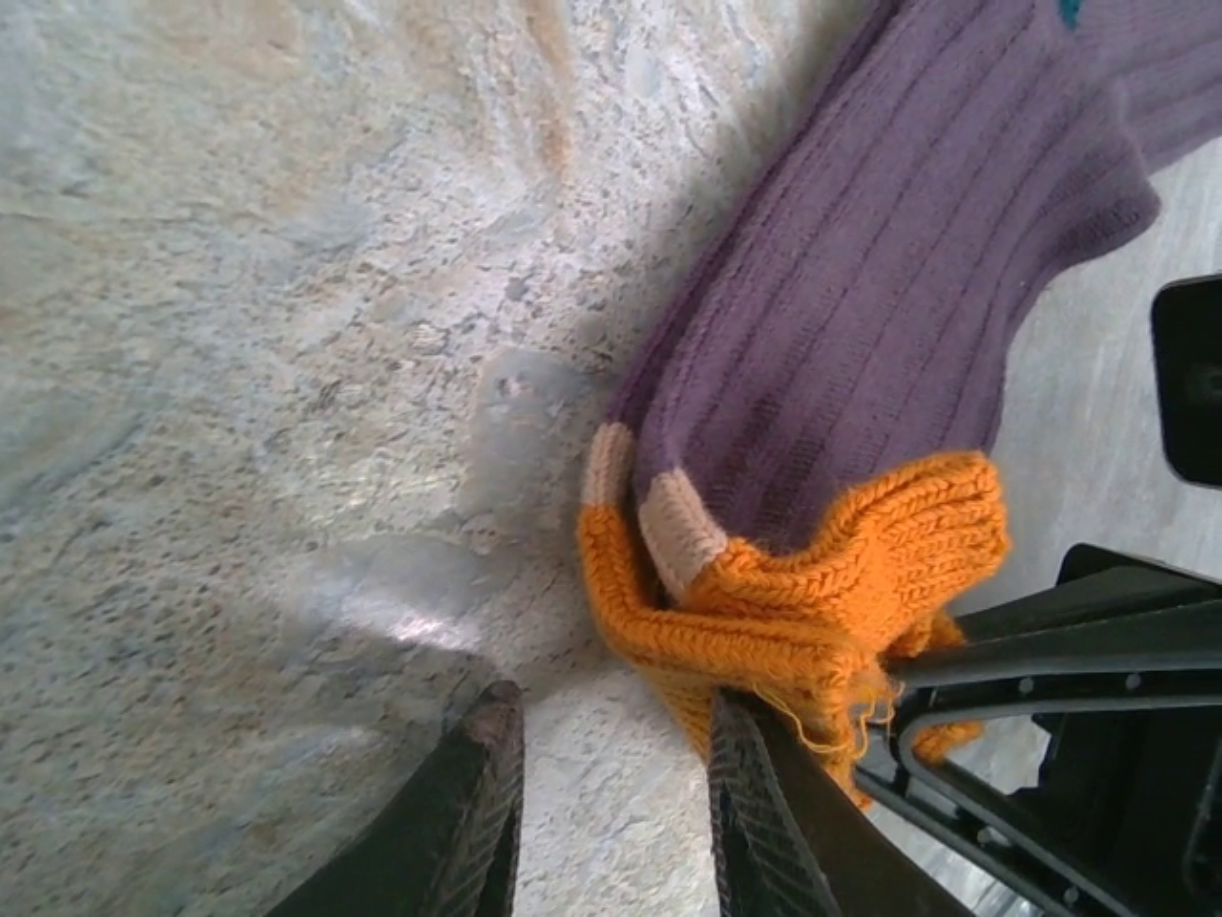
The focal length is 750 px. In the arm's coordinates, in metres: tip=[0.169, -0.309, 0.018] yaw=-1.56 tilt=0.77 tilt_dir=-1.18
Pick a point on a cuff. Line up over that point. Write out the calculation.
Cuff: at (821, 595)
Where the gripper would land: (563, 686)
Error right in the image ≈ 0.012 m
Error up in the image ≈ 0.020 m
Image right, in the arm's axes = (cos(yaw), sin(yaw)) = (cos(-1.56), sin(-1.56)) = (0.011, -1.000)
Image up, in the arm's axes = (-sin(yaw), cos(yaw)) = (1.000, 0.011)
Move = error right * image right + error up * image up = 0.012 * (0.011, -1.000) + 0.020 * (1.000, 0.011) = (0.020, -0.012) m
Goal = tip + move = (0.169, -0.309) + (0.020, -0.012) = (0.189, -0.321) m
Length of the move = sqrt(0.020^2 + (-0.012)^2) = 0.023 m
Already lined up (within 0.02 m)? 0.023 >= 0.02, so no
